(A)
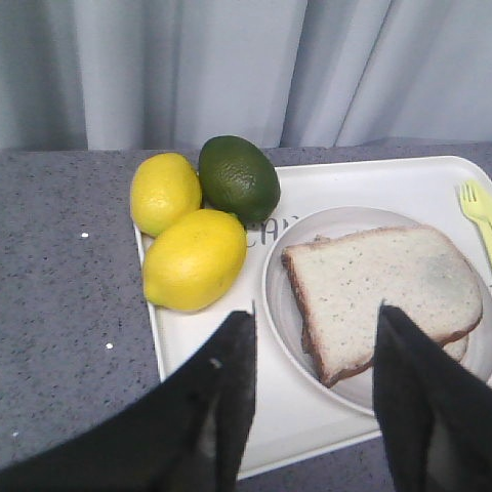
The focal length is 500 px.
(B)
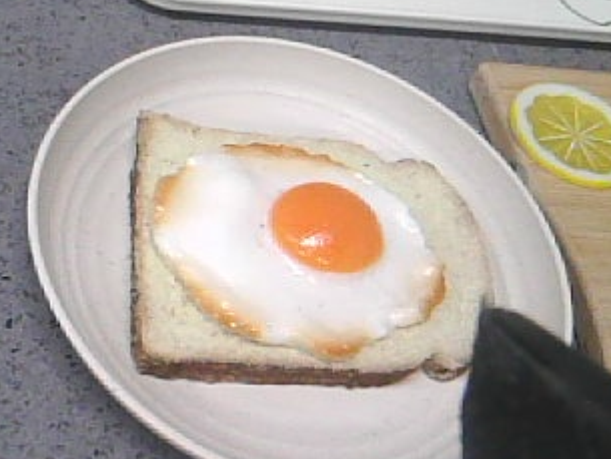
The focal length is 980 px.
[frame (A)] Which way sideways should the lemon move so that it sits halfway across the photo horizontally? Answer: Right
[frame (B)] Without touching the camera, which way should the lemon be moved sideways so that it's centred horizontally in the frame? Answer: Left
